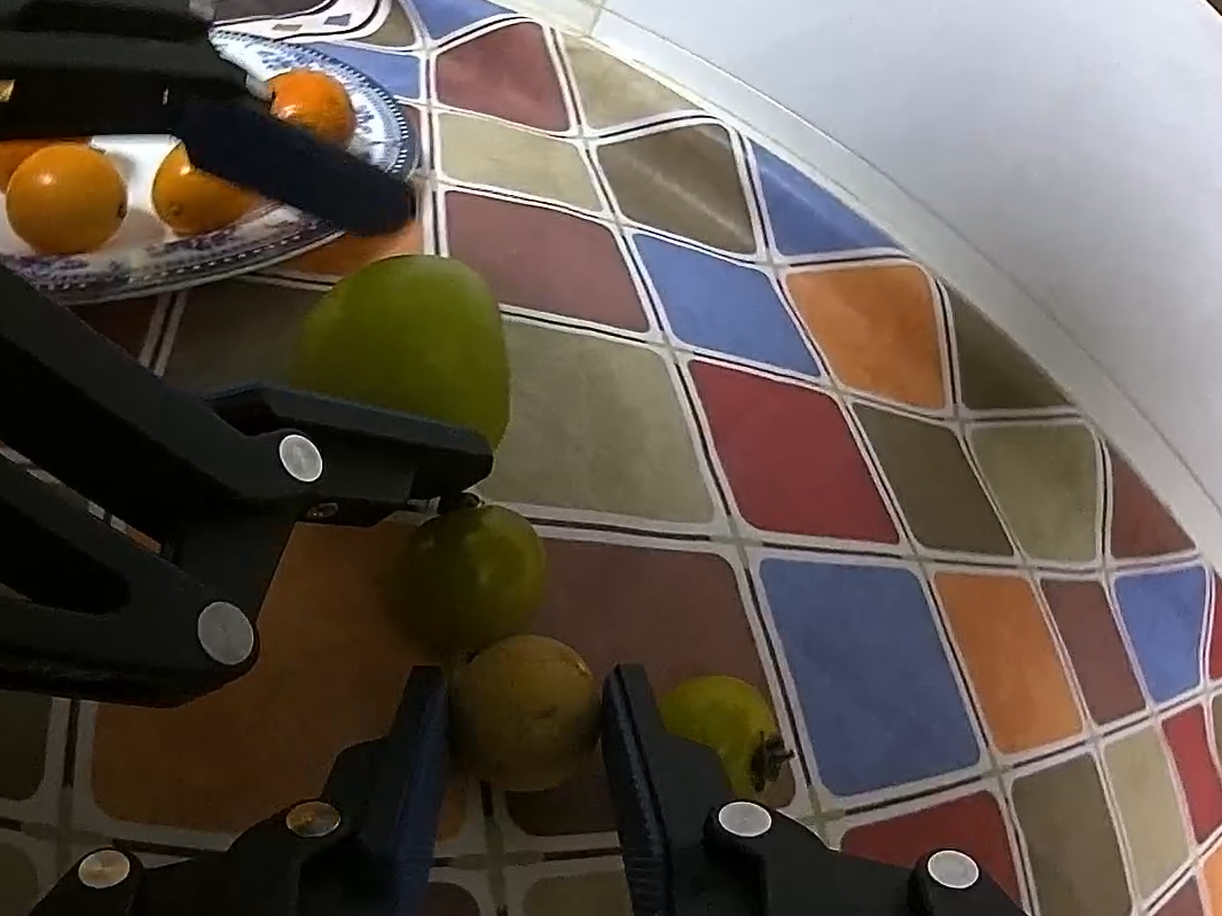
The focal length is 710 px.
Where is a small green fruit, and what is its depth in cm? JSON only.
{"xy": [477, 579], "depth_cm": 12.8}
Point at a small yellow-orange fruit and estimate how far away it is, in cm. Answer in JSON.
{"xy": [525, 713], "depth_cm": 11.1}
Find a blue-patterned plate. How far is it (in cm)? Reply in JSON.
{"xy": [242, 255], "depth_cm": 16.7}
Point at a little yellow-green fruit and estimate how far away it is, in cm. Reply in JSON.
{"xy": [720, 725], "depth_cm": 11.4}
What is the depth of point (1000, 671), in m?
0.190
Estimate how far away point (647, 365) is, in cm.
21.6
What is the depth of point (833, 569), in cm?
19.0
